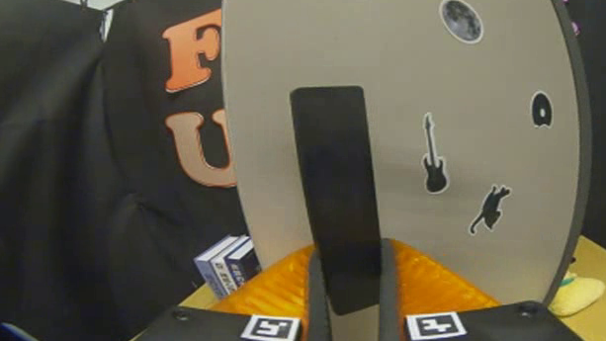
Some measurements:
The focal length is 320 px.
### If I'm looking through this camera, how far away is point (166, 27)? [m] No need to be exact.
~0.91m

### depth of point (226, 178)
[m] No need to be exact.
~0.92m

### What is the Euclidean distance between point (173, 72) and point (200, 118)? [m] No need to be exact.
~0.20m

